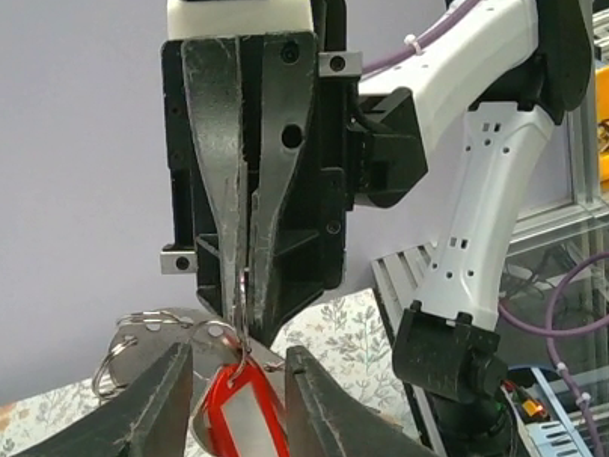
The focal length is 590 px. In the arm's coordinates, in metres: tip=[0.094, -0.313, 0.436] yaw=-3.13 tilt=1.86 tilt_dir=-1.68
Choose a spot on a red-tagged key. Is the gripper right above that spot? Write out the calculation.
Red-tagged key: at (243, 404)
Going straight down, the gripper lands at: (264, 423)
Error right in the image ≈ -0.004 m
Error up in the image ≈ 0.004 m
Image right, in the arm's axes = (cos(yaw), sin(yaw)) = (cos(-3.13), sin(-3.13)) = (-1.000, -0.012)
Image up, in the arm's axes = (-sin(yaw), cos(yaw)) = (0.012, -1.000)
Move = error right × image right + error up × image up = -0.004 × (-1.000, -0.012) + 0.004 × (0.012, -1.000) = (0.004, -0.004) m
Goal = tip + move = (0.094, -0.313) + (0.004, -0.004) = (0.098, -0.317) m
Distance to move = √(0.004² + (-0.004)²) = 0.006 m
Lined up (within 0.02 m)? 0.006 < 0.02, so yes
